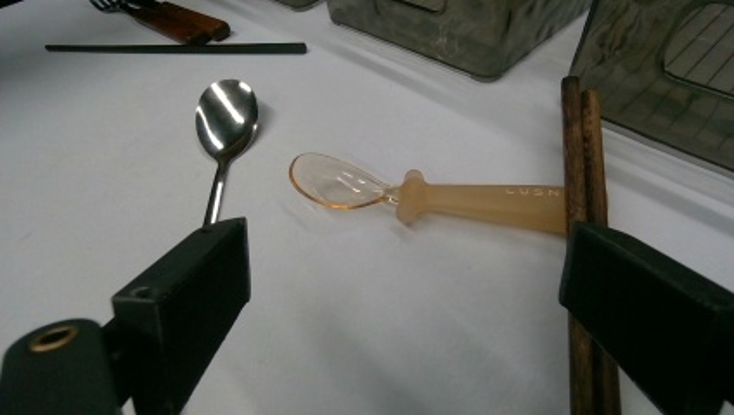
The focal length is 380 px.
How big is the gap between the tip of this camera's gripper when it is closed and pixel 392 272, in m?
0.041

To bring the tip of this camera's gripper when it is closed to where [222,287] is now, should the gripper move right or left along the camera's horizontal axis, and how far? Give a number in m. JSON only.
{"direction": "left", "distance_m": 0.038}

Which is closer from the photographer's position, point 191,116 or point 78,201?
point 78,201

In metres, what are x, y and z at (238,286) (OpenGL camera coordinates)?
(-0.028, -0.017, -0.082)

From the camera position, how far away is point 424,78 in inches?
8.96

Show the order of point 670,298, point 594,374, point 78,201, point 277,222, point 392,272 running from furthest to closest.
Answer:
point 78,201
point 277,222
point 392,272
point 594,374
point 670,298

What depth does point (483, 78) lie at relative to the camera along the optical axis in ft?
0.716

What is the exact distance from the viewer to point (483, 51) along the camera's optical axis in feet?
0.676

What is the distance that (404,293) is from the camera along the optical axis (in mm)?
143

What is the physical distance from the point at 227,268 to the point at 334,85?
18.1cm

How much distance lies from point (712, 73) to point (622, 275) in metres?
0.123

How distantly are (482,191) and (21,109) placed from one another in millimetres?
322

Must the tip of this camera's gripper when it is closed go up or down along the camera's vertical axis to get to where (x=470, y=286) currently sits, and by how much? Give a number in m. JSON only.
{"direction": "down", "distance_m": 0.023}

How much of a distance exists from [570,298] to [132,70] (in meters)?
0.326

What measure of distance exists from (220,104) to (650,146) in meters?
0.218

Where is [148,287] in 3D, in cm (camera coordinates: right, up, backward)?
(-3.5, -1.3, -6.0)

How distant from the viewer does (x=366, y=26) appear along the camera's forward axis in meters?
0.264

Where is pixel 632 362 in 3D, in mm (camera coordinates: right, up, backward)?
(51, -30, -72)

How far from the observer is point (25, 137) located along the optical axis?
245mm

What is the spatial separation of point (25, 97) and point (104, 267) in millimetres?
206

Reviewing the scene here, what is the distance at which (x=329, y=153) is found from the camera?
19.7cm

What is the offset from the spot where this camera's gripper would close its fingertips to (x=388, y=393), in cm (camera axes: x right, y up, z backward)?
(-0.2, -5.4, -0.9)

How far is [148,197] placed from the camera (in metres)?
0.194

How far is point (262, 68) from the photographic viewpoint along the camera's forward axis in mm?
261

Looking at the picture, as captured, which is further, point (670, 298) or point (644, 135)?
point (644, 135)

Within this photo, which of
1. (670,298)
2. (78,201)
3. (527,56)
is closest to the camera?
(670,298)

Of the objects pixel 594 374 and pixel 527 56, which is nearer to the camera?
pixel 594 374
